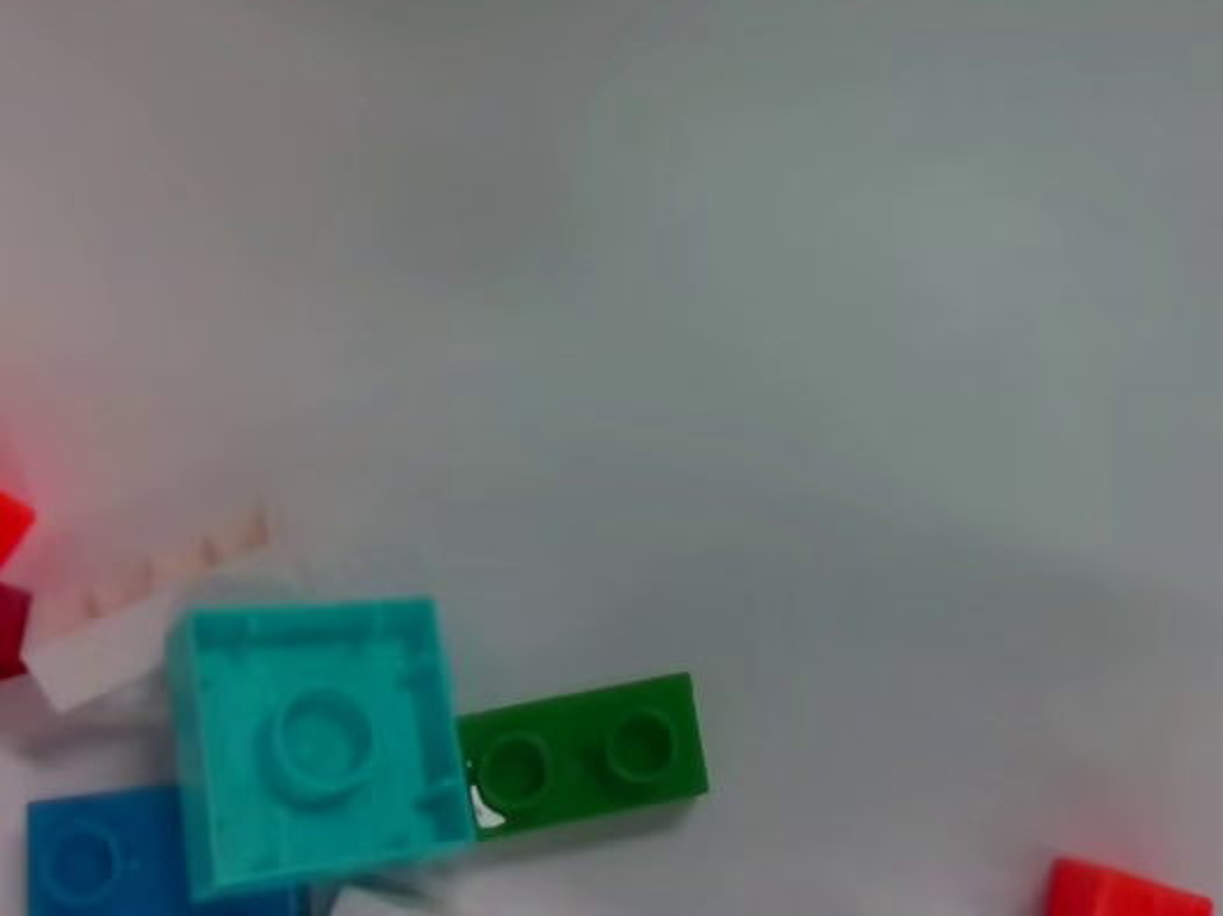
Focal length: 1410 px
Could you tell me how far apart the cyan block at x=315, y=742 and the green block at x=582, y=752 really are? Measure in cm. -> 3.3 cm
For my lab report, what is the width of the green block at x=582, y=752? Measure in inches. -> 0.6 in
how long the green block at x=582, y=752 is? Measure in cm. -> 3.0 cm
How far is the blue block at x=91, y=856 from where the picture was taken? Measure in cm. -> 17.0 cm
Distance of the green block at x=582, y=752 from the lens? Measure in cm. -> 18.1 cm
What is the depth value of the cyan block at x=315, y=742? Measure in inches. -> 6.8 in
